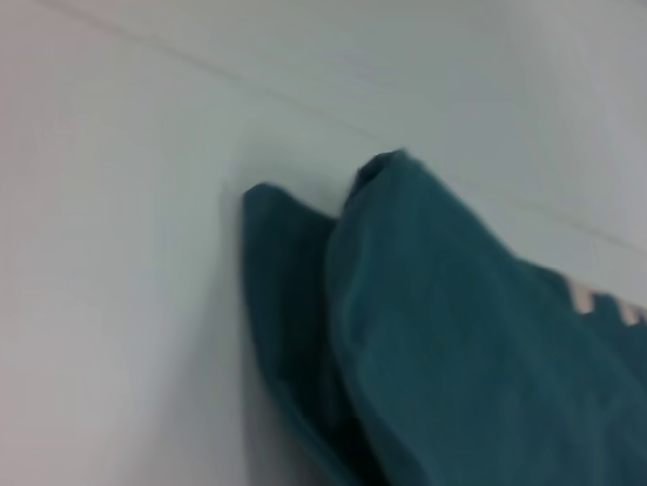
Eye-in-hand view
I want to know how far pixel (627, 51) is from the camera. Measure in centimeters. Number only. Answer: 80.7
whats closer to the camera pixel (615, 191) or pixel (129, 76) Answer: pixel (129, 76)
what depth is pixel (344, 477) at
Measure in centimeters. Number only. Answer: 25.0
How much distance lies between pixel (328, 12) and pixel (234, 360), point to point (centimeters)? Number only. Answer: 29.3
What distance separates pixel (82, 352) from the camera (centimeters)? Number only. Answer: 23.1
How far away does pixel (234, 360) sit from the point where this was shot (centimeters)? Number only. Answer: 26.1
